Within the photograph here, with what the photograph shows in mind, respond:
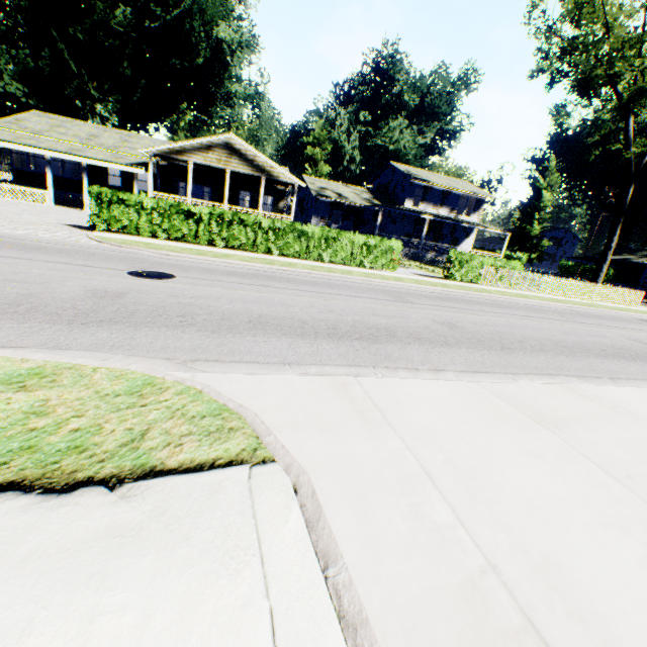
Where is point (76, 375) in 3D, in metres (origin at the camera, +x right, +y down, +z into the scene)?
(-2.57, 0.54, 3.36)

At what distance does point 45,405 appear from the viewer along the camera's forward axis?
2.85 m

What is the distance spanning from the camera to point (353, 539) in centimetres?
220

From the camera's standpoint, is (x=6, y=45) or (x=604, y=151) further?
(x=604, y=151)

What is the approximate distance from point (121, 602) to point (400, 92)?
5870 cm

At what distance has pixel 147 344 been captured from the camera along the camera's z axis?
14.8 ft

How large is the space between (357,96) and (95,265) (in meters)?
53.2

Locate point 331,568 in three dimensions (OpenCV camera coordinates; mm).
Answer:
(45, 1468, 1937)

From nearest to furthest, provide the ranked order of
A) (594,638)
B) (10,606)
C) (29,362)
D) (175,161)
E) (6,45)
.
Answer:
(10,606)
(594,638)
(29,362)
(175,161)
(6,45)

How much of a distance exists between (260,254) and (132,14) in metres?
46.9

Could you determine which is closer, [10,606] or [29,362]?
[10,606]

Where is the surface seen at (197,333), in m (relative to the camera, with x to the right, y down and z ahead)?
(-2.03, 0.15, 5.22)

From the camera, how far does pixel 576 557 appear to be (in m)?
2.39

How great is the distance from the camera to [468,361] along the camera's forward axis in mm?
6160

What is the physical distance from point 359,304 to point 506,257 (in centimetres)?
5713

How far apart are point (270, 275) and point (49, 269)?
5.96 metres

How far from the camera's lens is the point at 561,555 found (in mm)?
2379

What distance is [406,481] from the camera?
2.79 meters

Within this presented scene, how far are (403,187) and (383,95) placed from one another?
2462 cm

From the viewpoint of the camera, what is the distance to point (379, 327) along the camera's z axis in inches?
290

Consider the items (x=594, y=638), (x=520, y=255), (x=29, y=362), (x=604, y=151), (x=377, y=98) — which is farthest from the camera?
(x=604, y=151)

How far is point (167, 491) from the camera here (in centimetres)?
223

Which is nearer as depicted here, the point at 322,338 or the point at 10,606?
the point at 10,606
